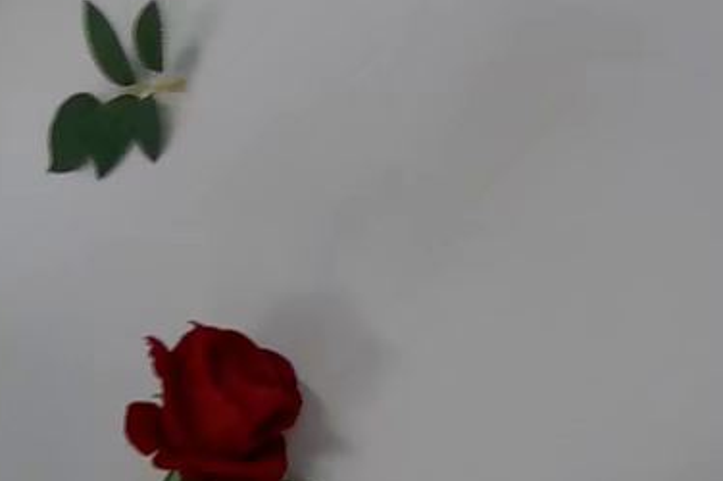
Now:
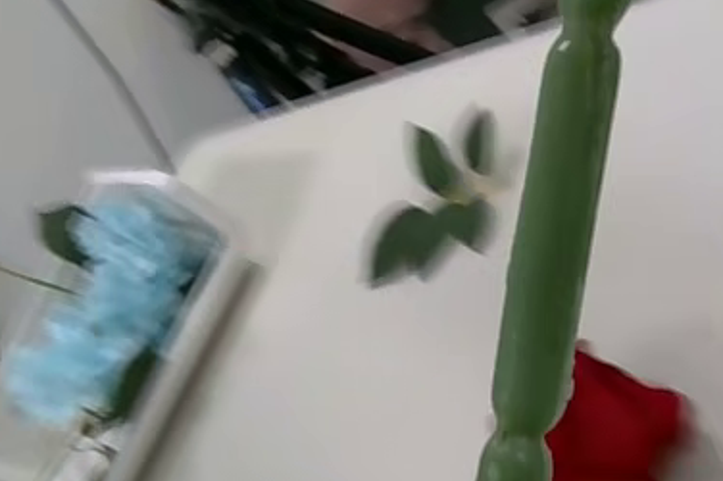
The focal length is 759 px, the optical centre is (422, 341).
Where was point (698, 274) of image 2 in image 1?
[330, 238]
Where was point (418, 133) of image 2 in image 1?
[83, 5]
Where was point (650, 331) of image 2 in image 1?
[287, 288]
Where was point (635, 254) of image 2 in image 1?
[282, 203]
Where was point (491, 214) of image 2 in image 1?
[164, 114]
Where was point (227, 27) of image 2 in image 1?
out of view
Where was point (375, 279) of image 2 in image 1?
[52, 162]
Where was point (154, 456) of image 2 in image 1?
out of view
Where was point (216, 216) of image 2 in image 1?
out of view
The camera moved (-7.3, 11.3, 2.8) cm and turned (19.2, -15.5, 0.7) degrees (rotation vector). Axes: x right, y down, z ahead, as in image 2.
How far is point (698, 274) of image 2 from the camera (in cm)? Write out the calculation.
Match in image 1: (330, 238)
Lens distortion: small
Corrected for the turn = (330, 238) rotated by (-19.2, 15.5, -0.7) degrees = (539, 497)
Shift in y = 497 − 274 = 223 px
Pixels from centre = 497 − 341 = 156 px
Depth = (focal length × move down − pixels from centre × move ahead) / shift = (759 × 11.3 − 156 × 2.8) / 223 = (8576.7 − 436.8) / 223 = 8139.9 / 223 = 36.5 cm
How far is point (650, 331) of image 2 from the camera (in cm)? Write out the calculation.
Match in image 1: (287, 288)
Lens distortion: small
Corrected for the turn = (287, 288) rotated by (-19.2, 15.5, -0.7) degrees = (496, 548)
Shift in y = 548 − 331 = 217 px
Pixels from centre = 548 − 341 = 207 px
Depth = (focal length × move down − pixels from centre × move ahead) / shift = (759 × 11.3 − 207 × 2.8) / 217 = (8576.7 − 579.6) / 217 = 7997.1 / 217 = 36.9 cm
